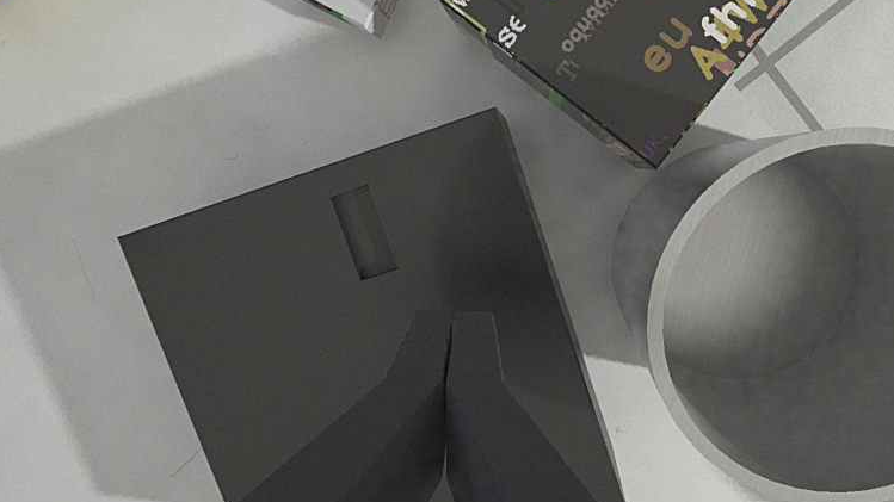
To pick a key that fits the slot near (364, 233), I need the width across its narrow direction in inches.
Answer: 0.4
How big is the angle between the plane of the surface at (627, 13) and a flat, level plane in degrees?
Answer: 0
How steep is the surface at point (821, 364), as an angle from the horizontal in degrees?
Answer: 89
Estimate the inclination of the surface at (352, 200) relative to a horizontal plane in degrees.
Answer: 0
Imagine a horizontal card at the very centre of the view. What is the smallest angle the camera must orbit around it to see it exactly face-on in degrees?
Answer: 11
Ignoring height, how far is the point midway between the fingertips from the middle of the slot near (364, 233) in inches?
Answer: 1.3
